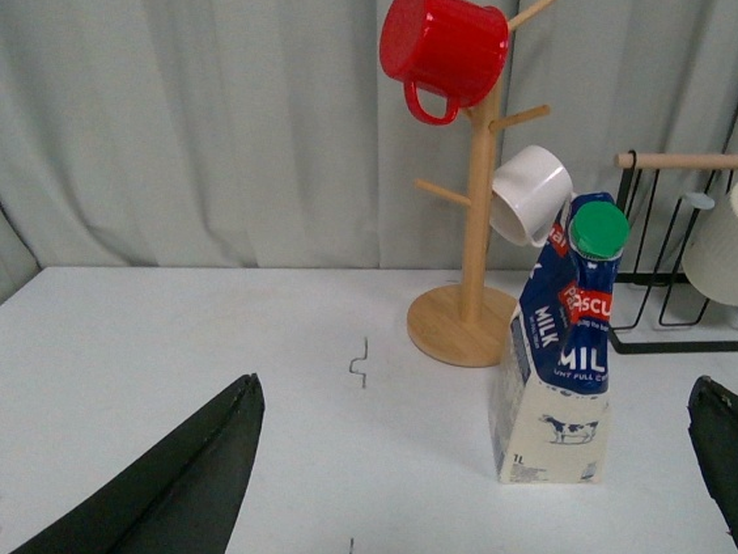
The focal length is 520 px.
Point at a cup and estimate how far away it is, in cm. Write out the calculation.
Location: (442, 46)
Endpoints: (381, 37), (497, 78)
Size in pixels = √((497 - 381)² + (78 - 37)²) = 123 px
True size ≈ 8.9 cm
Distance from the camera = focal length × true size / size in pixels = 520 × 8.9 / 123 = 37.6 cm
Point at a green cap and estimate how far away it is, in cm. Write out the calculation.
Location: (599, 225)
Endpoints: (572, 220), (625, 238)
Size in pixels = √((625 - 572)² + (238 - 220)²) = 56 px
True size ≈ 2.9 cm
Distance from the camera = focal length × true size / size in pixels = 520 × 2.9 / 56 = 26.9 cm
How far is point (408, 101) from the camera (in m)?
0.374
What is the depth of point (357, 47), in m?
0.477
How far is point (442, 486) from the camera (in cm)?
38.0
